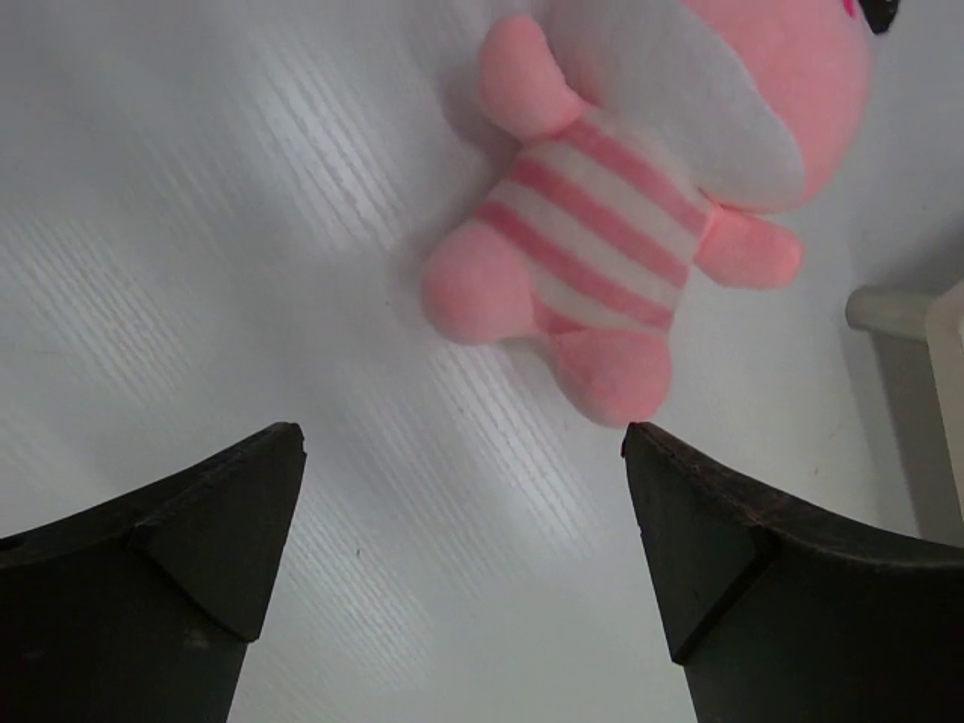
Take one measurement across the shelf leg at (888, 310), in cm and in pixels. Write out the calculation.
Actual span ≈ 2.2 cm
Edges: (884, 333), (892, 290)
Span in the image = √((892 - 884)² + (333 - 290)²) = 44 px
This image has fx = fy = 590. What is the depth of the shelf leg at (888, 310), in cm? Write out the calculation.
Depth = focal length × actual span / span in the image = 590 × 2.2 / 44 = 29.5 cm
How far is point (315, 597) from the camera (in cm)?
25.4
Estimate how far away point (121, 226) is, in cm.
19.6
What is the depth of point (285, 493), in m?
0.14
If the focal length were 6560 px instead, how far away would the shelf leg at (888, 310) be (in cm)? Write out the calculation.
Depth = focal length × actual span / span in the image = 6560 × 2.2 / 44 = 328.0 cm
